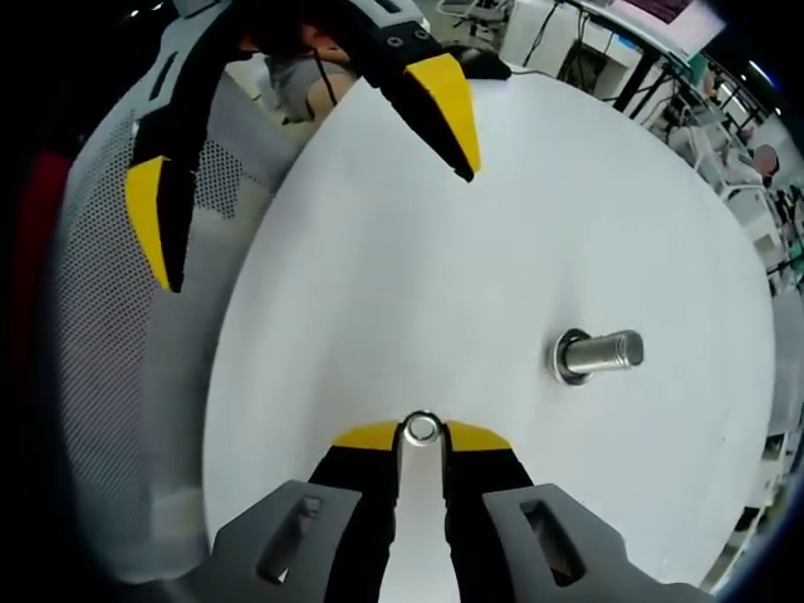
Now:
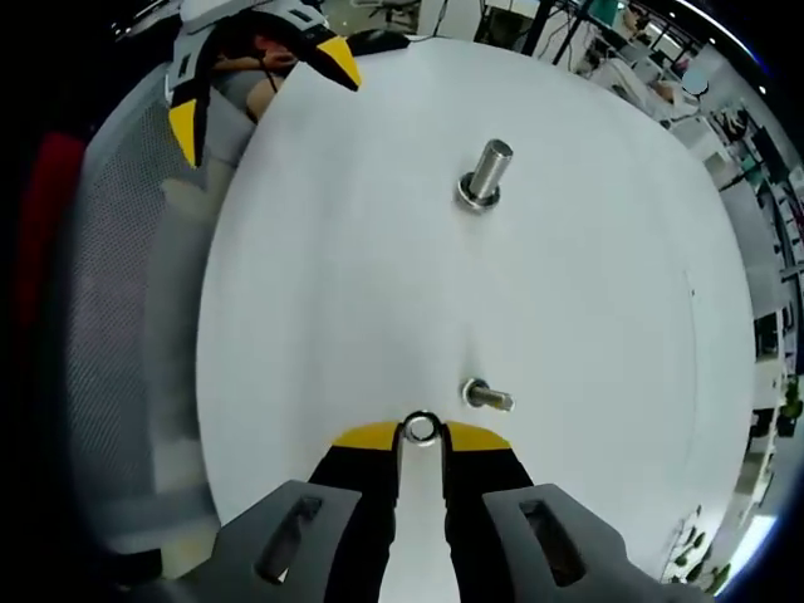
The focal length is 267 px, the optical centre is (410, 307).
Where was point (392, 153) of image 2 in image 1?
[478, 264]
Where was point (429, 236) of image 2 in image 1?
[496, 409]
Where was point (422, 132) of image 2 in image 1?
[521, 233]
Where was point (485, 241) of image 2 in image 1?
[556, 420]
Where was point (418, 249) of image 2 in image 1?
[480, 424]
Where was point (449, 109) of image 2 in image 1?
[557, 198]
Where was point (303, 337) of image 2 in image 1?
hidden
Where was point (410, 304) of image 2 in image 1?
hidden
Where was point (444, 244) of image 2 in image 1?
[510, 421]
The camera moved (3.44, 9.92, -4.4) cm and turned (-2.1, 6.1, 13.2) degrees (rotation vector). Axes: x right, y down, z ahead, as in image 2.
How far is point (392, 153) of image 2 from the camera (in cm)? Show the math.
In image 1: (478, 264)
Lens distortion: too large to triangulate
Depth: about 21.5 cm
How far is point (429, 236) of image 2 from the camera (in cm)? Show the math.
In image 1: (496, 409)
Lens distortion: too large to triangulate
Depth: about 20.0 cm
